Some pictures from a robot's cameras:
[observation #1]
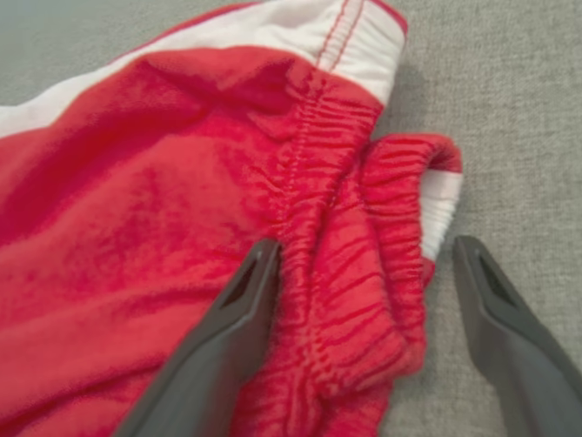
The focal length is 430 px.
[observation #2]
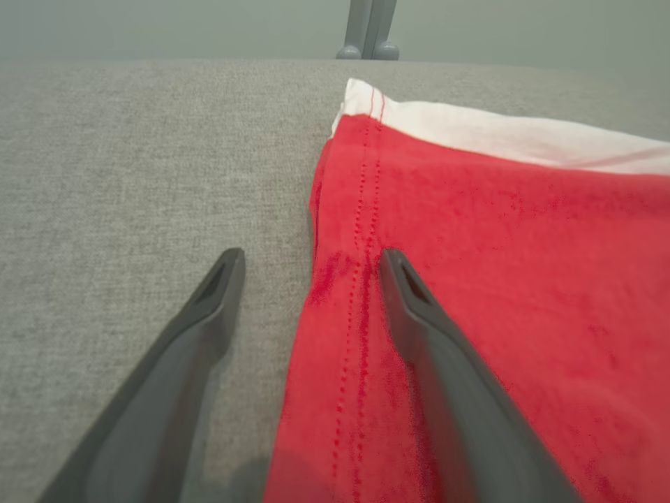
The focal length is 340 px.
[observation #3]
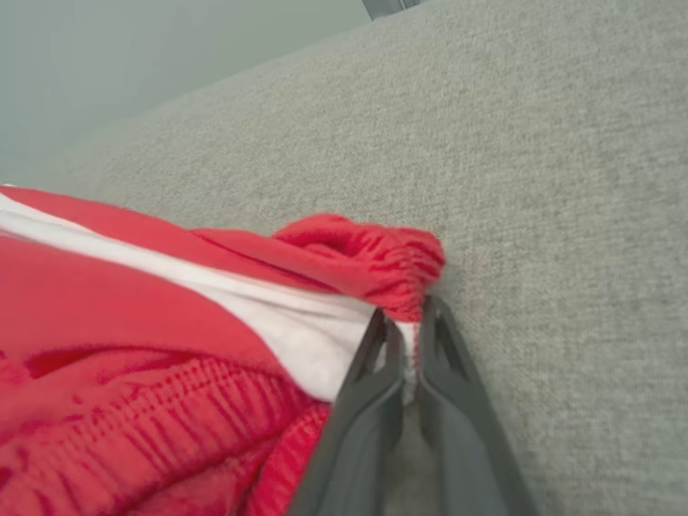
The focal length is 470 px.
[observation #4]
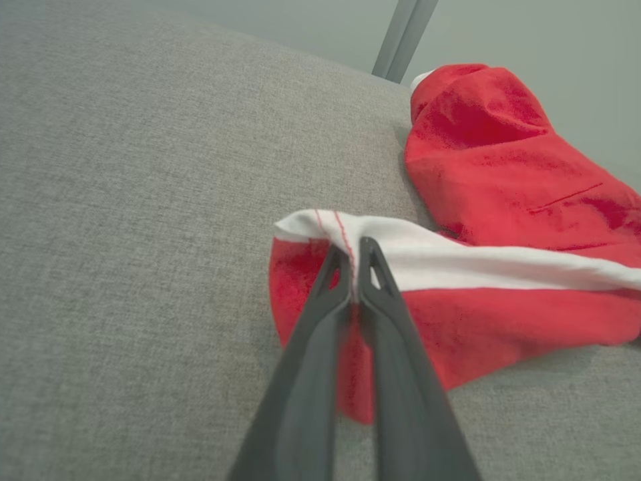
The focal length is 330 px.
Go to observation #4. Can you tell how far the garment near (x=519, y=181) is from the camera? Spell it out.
Nineteen centimetres
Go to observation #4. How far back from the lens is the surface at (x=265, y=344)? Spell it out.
Thirteen centimetres
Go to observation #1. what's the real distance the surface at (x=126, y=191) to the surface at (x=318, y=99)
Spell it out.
Six centimetres
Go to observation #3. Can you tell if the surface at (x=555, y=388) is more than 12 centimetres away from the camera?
Nope
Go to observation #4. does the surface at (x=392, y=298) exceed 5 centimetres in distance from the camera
Yep
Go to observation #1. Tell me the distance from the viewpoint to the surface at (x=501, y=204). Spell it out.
Nine centimetres
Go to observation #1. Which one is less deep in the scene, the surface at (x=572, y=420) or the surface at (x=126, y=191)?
The surface at (x=572, y=420)
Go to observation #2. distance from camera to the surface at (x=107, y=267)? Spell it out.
Eleven centimetres
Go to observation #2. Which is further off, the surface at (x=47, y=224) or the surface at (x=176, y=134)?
The surface at (x=176, y=134)
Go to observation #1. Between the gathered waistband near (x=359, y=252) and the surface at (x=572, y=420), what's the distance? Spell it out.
Five centimetres
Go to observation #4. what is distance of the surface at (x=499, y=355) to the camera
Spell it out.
Thirteen centimetres
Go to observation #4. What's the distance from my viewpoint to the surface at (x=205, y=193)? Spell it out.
Seventeen centimetres
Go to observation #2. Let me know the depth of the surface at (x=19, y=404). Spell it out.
Eight centimetres
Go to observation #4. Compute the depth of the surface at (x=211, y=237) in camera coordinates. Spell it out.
Fifteen centimetres
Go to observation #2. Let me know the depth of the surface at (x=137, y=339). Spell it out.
Ten centimetres
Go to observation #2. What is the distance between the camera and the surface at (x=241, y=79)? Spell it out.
Nineteen centimetres
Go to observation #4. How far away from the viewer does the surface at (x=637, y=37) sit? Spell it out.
Fifty-eight centimetres
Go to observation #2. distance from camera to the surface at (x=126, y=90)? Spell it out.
Seventeen centimetres
